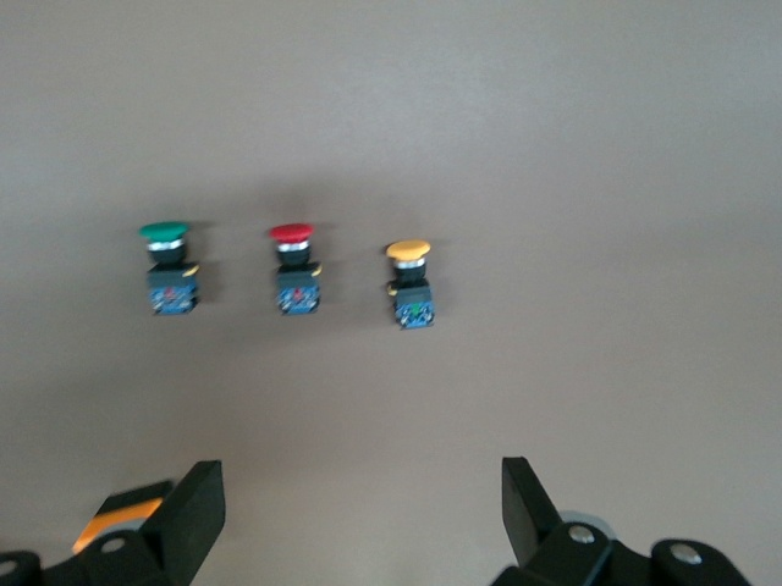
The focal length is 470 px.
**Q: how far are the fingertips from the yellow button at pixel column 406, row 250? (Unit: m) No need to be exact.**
0.28 m

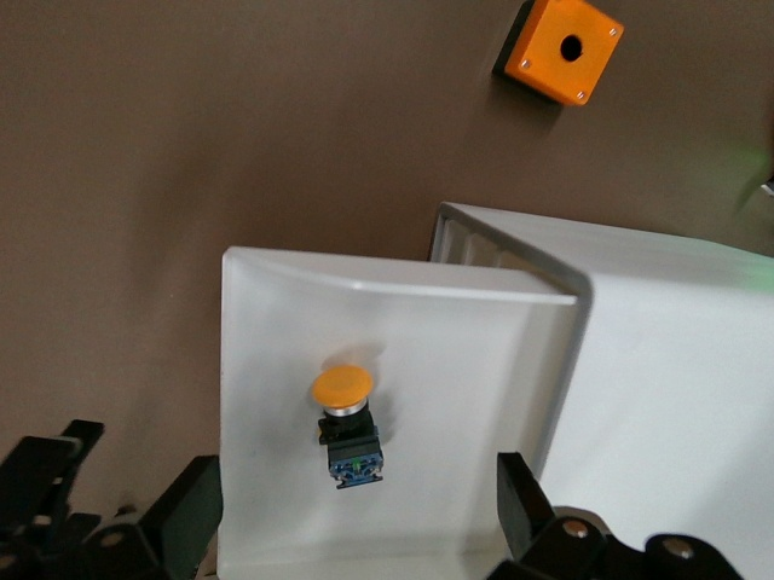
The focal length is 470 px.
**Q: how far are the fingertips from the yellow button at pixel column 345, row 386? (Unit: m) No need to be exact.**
0.13 m

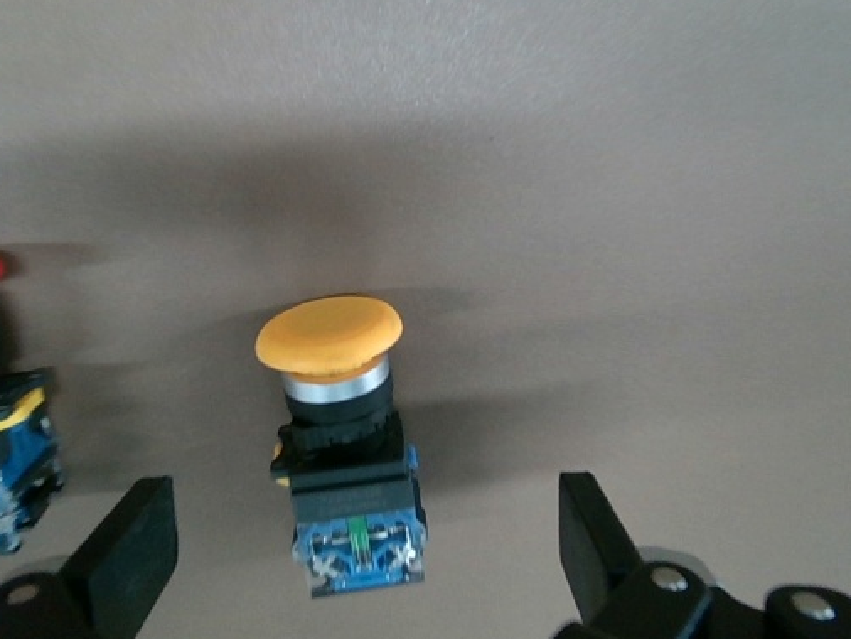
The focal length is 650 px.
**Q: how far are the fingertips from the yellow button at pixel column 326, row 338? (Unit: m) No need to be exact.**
0.04 m

